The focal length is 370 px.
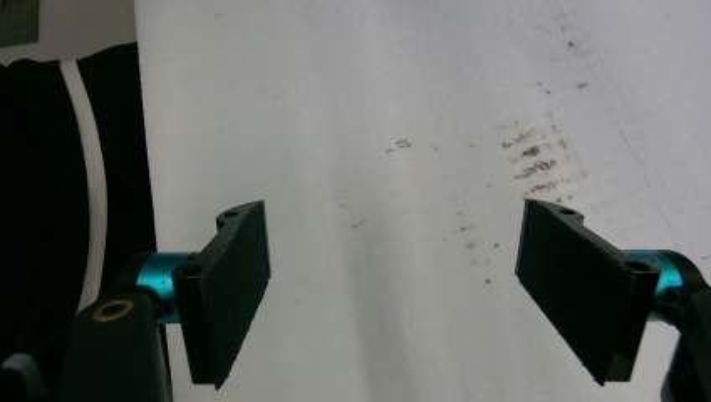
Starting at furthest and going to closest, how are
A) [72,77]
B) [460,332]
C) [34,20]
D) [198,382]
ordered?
[34,20] > [72,77] > [460,332] > [198,382]

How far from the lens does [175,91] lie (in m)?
0.250

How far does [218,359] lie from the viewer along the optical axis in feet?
0.236

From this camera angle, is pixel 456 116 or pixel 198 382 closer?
pixel 198 382

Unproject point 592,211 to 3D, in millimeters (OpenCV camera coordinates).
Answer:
(143, 7, 218)

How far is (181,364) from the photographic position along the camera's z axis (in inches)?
8.05

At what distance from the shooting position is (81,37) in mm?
1001

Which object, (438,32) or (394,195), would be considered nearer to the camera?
(394,195)

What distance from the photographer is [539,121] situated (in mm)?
234

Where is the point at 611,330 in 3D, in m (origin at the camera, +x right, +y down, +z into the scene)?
(0.051, 0.026, 0.071)

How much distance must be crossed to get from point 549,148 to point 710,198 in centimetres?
9.6

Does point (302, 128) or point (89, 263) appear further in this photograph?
point (89, 263)

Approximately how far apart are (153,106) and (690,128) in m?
0.350

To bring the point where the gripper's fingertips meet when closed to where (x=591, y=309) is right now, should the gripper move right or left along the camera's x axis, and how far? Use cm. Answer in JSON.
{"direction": "right", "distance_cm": 4.1}

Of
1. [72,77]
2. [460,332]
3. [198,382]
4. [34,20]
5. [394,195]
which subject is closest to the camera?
[198,382]

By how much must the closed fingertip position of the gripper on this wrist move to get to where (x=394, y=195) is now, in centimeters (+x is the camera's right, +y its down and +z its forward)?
(1.6, -1.0, 11.3)

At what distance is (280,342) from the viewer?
20.6 centimetres

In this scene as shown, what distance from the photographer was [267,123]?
241mm

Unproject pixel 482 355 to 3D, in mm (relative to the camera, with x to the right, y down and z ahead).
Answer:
(70, 86, 200)

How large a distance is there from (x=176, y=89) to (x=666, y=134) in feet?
1.057

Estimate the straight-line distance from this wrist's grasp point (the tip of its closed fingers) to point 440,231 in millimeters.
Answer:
115

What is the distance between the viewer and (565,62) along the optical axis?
0.244 meters

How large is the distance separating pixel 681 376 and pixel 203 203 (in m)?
0.227

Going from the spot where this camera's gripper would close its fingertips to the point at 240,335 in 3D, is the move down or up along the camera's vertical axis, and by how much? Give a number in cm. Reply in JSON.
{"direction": "down", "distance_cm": 2.5}

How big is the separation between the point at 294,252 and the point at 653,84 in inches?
10.09

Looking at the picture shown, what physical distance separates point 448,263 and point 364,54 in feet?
0.495

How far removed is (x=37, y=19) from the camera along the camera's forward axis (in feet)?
3.342
